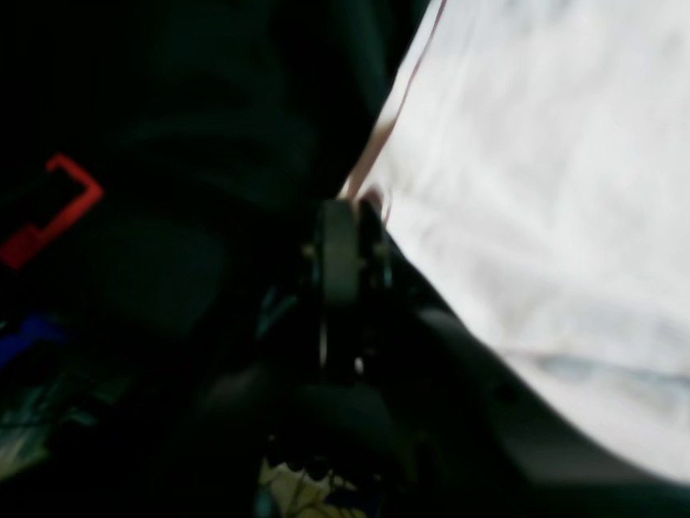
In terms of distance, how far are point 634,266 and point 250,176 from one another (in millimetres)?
206

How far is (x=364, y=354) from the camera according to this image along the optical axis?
10.1 cm

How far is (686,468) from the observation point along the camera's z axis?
19.7 centimetres

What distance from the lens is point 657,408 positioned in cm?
20.7

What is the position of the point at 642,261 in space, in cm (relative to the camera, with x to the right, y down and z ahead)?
(15.5, 0.1, 23.2)

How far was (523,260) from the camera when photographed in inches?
8.92

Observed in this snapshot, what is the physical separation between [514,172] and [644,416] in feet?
0.43

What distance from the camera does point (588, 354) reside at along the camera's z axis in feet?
0.70

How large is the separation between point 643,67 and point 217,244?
10.78 inches

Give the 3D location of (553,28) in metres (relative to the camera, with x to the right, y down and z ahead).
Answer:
(0.130, -0.143, 0.272)

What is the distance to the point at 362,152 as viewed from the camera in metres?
0.24

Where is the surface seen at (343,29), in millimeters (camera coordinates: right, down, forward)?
(-1, -131, 249)

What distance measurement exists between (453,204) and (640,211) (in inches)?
4.07

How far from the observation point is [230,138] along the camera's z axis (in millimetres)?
234

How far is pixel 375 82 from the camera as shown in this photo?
0.807 feet

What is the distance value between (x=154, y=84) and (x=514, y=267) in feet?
0.68

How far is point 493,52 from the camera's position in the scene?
262 mm

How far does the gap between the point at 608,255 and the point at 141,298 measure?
23.7 cm
